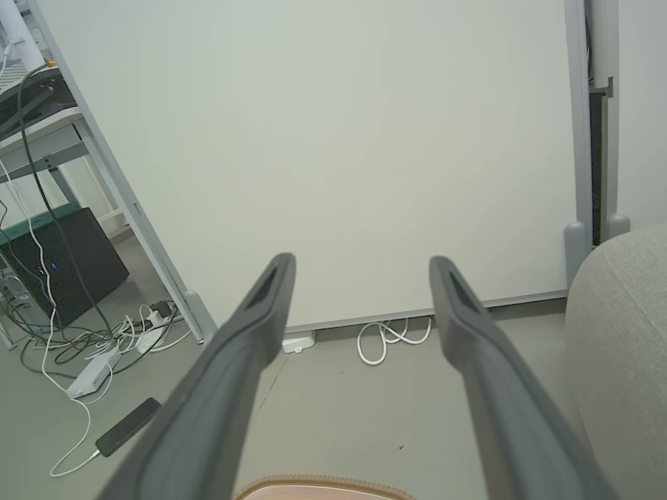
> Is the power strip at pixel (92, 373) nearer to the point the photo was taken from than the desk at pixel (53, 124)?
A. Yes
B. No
B.
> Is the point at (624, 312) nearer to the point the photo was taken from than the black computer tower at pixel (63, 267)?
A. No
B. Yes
B.
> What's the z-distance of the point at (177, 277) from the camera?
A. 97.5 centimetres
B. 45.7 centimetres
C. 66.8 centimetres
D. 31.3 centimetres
A.
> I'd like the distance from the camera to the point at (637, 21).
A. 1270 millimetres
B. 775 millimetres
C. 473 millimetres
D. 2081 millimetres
C.
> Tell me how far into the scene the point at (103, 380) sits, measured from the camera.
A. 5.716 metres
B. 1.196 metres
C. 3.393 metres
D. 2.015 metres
B.
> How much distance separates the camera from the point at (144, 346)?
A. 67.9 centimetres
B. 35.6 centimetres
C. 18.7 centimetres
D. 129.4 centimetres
D.
